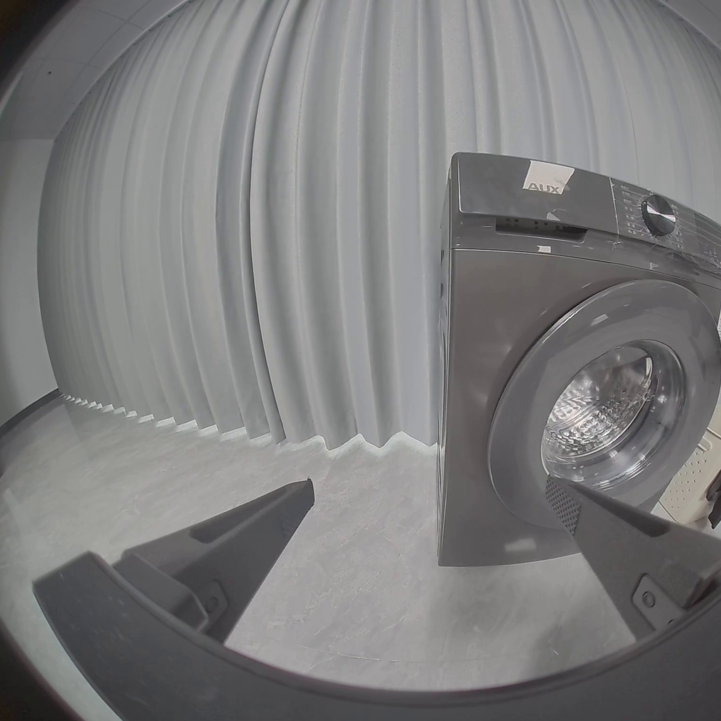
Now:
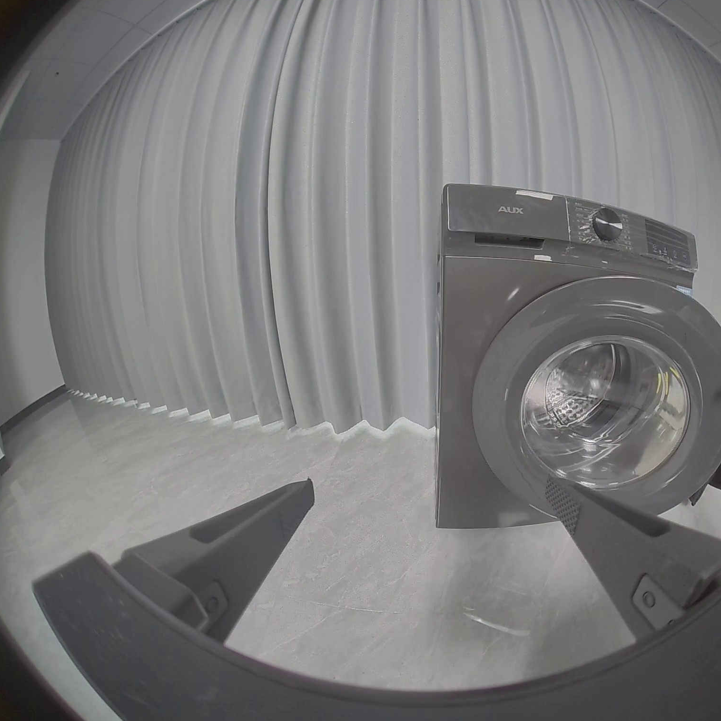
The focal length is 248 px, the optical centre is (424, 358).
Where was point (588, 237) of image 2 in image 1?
[638, 230]
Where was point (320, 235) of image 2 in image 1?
[308, 230]
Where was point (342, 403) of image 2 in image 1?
[335, 416]
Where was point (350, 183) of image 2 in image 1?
[341, 172]
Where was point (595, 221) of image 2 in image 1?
[645, 210]
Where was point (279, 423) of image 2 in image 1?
[267, 437]
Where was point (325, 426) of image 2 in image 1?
[316, 441]
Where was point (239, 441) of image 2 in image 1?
[225, 456]
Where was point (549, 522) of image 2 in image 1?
[562, 552]
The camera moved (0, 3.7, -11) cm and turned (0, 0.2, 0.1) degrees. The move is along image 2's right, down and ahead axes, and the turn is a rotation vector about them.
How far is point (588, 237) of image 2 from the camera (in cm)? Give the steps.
In image 1: (638, 230)
Lens distortion: too large to triangulate
Depth ≈ 35.5 cm
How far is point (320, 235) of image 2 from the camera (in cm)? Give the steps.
In image 1: (308, 230)
Lens distortion: too large to triangulate
Depth ≈ 81.7 cm
